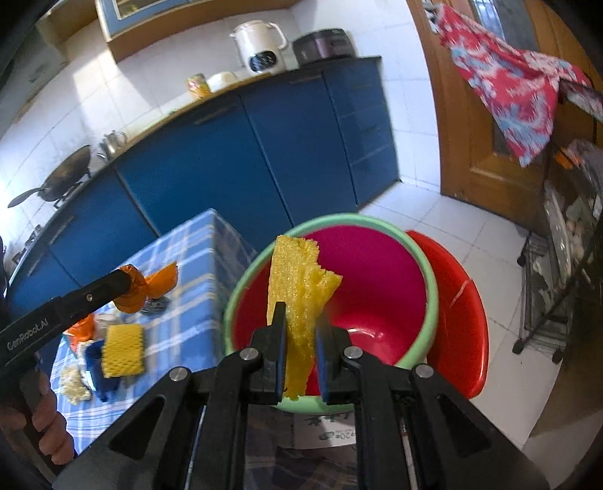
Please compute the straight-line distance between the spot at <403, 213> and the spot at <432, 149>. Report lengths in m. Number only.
0.390
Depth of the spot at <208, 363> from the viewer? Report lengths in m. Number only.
0.196
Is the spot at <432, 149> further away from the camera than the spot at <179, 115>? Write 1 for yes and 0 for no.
1
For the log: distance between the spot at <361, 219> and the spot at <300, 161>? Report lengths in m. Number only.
0.668
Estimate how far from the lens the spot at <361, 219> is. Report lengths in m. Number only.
0.292
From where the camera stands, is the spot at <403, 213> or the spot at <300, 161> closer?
spot at <300, 161>
